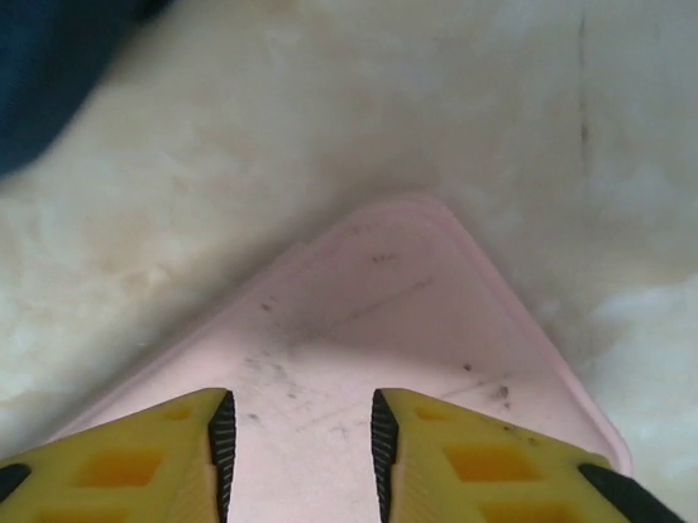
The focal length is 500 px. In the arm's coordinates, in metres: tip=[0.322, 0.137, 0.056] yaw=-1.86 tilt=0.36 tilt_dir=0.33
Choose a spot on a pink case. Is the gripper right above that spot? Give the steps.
Pink case: at (402, 334)
Where the gripper would land: (337, 329)
Error right in the picture ≈ 0.017 m
Error up in the picture ≈ 0.000 m
Picture right, in the arm's axes = (cos(yaw), sin(yaw)) = (cos(-1.86), sin(-1.86)) = (-0.285, -0.958)
Picture up, in the arm's axes = (-sin(yaw), cos(yaw)) = (0.958, -0.285)
Move = error right × picture right + error up × picture up = 0.017 × (-0.285, -0.958) + 0.000 × (0.958, -0.285) = (-0.005, -0.016) m
Target = tip + move = (0.322, 0.137) + (-0.005, -0.016) = (0.317, 0.121) m
Length of the move = √((-0.005)² + (-0.016)²) = 0.017 m
Lined up (within 0.02 m)? 0.017 < 0.02, so yes
